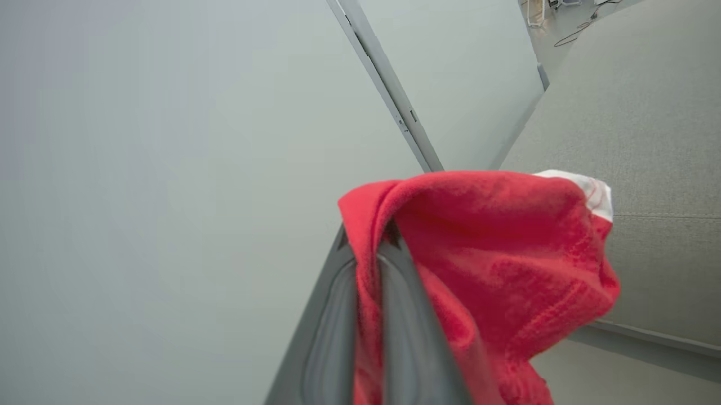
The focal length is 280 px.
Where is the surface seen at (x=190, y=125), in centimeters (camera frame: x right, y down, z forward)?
(-27.8, -11.0, 43.4)

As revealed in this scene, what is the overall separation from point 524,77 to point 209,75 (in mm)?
1264

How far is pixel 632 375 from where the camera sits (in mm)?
450

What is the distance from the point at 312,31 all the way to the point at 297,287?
540 mm

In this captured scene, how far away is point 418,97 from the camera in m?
0.784

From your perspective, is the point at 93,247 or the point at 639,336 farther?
the point at 639,336

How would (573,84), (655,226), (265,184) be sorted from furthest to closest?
(573,84), (265,184), (655,226)

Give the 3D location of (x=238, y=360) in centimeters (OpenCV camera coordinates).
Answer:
(-21.7, 29.3, 46.9)

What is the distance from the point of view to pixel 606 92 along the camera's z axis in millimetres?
537

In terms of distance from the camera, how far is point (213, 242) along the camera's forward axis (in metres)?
0.453

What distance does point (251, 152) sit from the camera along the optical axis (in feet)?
1.627

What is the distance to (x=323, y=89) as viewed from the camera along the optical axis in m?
0.596

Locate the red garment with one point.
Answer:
[496,270]

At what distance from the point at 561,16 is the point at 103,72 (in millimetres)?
3614

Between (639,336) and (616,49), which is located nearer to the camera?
(639,336)

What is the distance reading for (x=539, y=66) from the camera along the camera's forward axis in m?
1.284

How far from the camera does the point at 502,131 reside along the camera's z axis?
1.062 metres

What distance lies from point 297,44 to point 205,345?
0.588 meters
